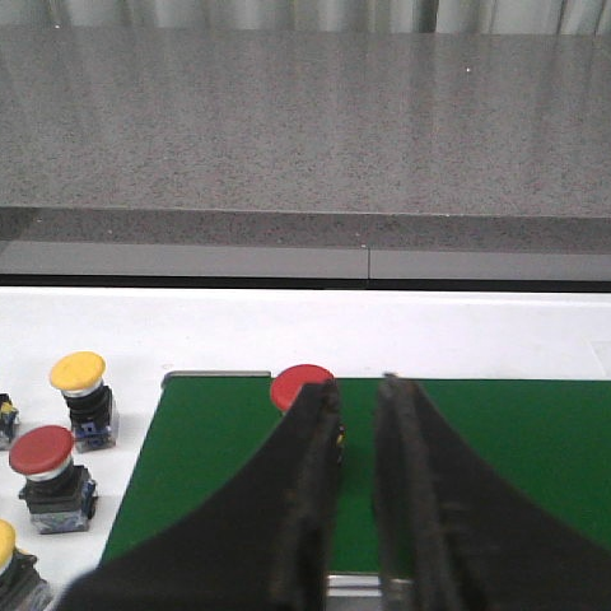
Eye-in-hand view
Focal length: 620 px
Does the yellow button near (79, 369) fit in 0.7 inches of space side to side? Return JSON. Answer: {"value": false}
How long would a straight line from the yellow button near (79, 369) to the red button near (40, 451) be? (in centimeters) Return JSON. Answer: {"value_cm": 7}
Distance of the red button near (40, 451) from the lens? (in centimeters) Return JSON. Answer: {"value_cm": 40}
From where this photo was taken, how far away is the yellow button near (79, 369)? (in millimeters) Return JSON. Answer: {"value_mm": 455}
